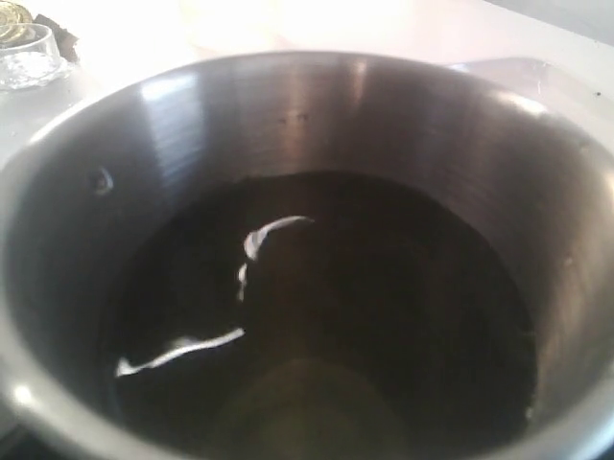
- What's the 3D distance pixel x=156, y=25 to pixel x=42, y=59?
- 26.5 cm
- Compute the depth of pixel x=447, y=48 in camera coordinates.
- 44.5 cm
- Let me know whether pixel x=42, y=59 is farther from the camera than 10 cm.
- Yes
- Does the gap between the lens and pixel x=537, y=92 exceed 20 cm?
- Yes
